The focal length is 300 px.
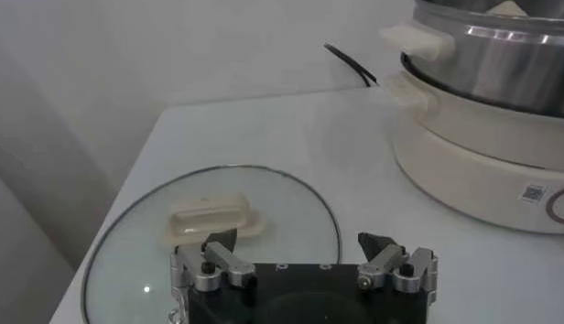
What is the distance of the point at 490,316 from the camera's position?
0.276 meters

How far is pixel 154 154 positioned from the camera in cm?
51.2

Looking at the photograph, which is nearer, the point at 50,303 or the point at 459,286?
the point at 459,286

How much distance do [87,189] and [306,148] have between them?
58.7cm

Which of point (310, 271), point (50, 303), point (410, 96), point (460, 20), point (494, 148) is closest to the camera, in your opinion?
point (310, 271)

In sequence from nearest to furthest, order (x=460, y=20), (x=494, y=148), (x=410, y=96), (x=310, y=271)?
1. (x=310, y=271)
2. (x=460, y=20)
3. (x=494, y=148)
4. (x=410, y=96)

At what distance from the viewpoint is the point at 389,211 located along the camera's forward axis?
1.261 feet

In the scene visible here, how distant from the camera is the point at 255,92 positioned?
0.656m

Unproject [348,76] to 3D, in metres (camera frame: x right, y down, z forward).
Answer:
(0.145, -0.187, 0.659)

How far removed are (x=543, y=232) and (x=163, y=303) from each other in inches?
16.47

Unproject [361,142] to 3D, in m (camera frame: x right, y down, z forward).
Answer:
(0.135, -0.033, 0.511)

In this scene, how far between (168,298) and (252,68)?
1.529 feet

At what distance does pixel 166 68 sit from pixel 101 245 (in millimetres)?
381

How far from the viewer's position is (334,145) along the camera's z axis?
50.8cm

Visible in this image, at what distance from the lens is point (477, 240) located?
1.123ft

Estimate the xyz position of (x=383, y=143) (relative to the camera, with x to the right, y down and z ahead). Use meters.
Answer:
(0.170, -0.031, 0.505)

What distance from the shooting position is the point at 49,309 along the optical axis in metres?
0.667

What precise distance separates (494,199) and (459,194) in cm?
3.6

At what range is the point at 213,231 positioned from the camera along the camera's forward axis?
0.326 metres

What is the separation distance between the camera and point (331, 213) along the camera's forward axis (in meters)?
0.378

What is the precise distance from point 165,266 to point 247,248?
3.59 inches

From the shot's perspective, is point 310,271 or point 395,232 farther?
point 395,232
